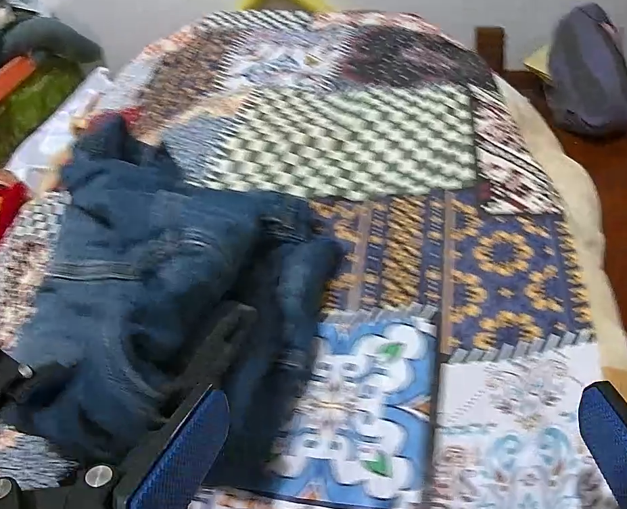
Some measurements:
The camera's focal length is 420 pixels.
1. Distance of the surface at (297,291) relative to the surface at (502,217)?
A string stretched from the surface at (502,217) to the surface at (297,291) would measure 174 mm.
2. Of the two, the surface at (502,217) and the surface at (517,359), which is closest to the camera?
Comparing the surface at (502,217) and the surface at (517,359), the smaller distance from the camera belongs to the surface at (517,359).
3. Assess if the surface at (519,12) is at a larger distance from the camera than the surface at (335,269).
yes
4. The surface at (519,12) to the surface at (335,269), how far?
Straight-line distance, the surface at (519,12) to the surface at (335,269): 1402 mm.
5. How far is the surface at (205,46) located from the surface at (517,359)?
Measured in 3D, the distance from the surface at (205,46) to the surface at (517,359) is 736 mm.
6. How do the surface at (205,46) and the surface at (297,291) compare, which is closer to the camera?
Checking the surface at (205,46) against the surface at (297,291), the one with less depth is the surface at (297,291).
